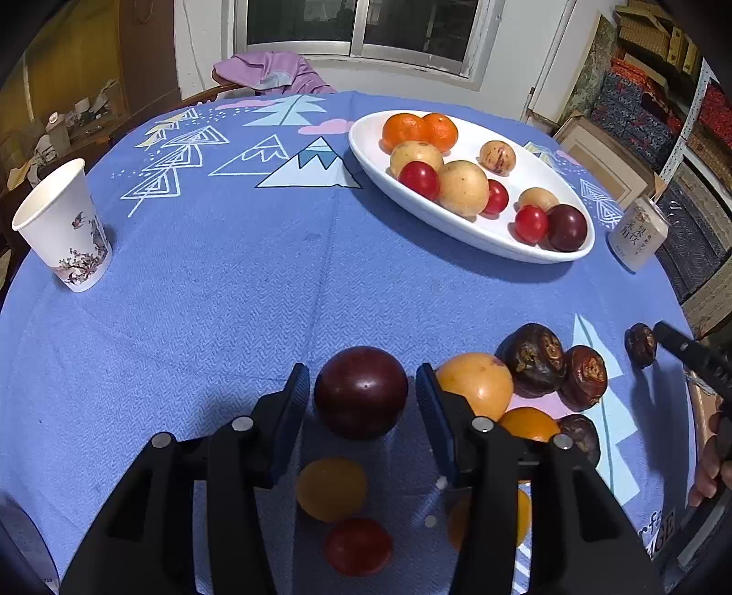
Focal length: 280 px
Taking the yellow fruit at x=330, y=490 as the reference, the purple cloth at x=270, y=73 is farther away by 58 cm.
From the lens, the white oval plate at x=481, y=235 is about 16 cm away.
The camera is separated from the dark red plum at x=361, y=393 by 10 cm.
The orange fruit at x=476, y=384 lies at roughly 11 cm from the camera.
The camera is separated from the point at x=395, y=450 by 12 cm.
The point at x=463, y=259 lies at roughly 19 cm from the camera.
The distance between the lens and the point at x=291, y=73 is 68 cm.
